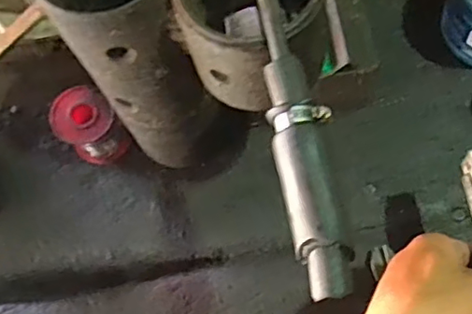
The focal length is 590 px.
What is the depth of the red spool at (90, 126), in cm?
52.9
